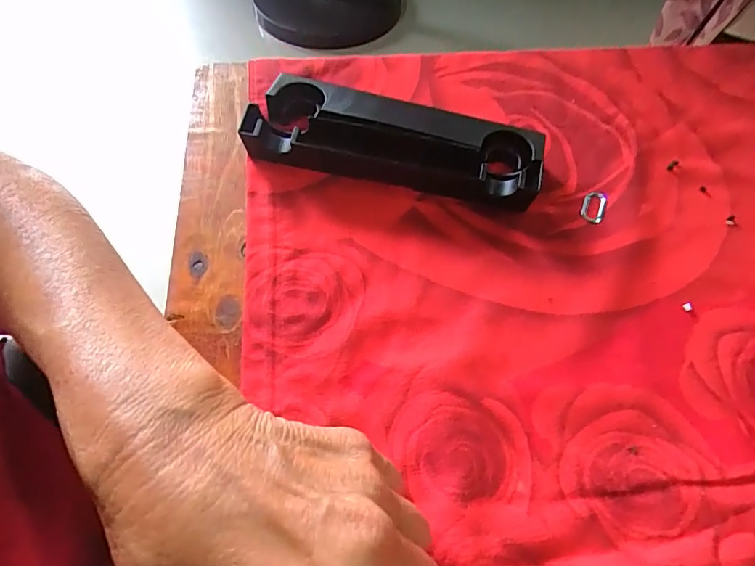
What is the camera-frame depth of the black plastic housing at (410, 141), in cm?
31.9
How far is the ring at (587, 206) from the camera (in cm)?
31.8
